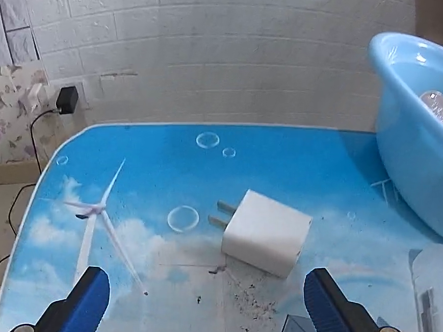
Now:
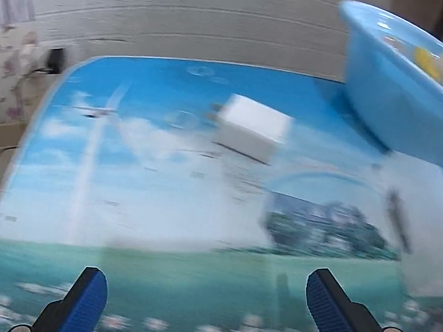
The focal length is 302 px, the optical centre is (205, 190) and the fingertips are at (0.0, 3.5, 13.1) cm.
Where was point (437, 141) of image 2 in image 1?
out of view
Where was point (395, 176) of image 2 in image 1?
[431, 266]
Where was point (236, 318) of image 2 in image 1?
out of view
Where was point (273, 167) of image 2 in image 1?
[286, 281]
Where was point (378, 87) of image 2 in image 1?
[419, 160]
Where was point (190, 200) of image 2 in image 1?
out of view
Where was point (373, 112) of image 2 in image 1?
[411, 187]
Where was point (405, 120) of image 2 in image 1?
out of view
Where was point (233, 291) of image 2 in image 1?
out of view
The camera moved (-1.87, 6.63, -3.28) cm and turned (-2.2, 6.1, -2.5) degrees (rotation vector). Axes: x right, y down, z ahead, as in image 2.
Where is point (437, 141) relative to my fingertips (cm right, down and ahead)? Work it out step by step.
Match in image 1: out of view, so can't triangulate
Depth by eye ≈ 19.0 cm
Right of the camera ≈ 19.0 cm
Down from the camera ≈ -4.0 cm
Offset = (right, down, depth) − fingertips = (19.0, -4.0, 19.0) − (0.0, 3.5, 13.1) = (19.0, -7.5, 5.9) cm
If I closed now, would that point be between the fingertips? no
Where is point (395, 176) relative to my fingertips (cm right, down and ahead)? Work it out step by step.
Match in image 1: (431, 266)
Lens distortion: too large to triangulate
Depth by eye ≈ 19.9 cm
Right of the camera ≈ 14.6 cm
Down from the camera ≈ -1.1 cm
Offset = (right, down, depth) − fingertips = (14.6, -1.1, 19.9) − (0.0, 3.5, 13.1) = (14.6, -4.6, 6.8) cm
If I closed now, would that point be between the fingertips? no
